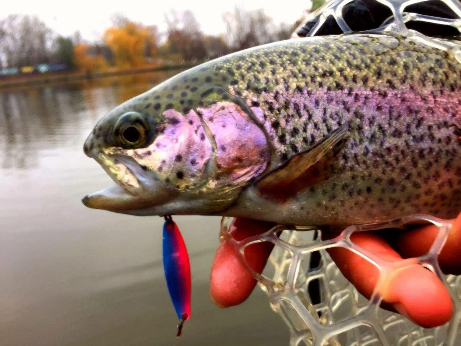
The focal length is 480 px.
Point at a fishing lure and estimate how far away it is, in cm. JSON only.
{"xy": [176, 270], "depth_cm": 20.0}
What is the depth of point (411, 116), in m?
0.193
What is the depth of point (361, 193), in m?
0.194
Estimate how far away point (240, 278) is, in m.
0.202
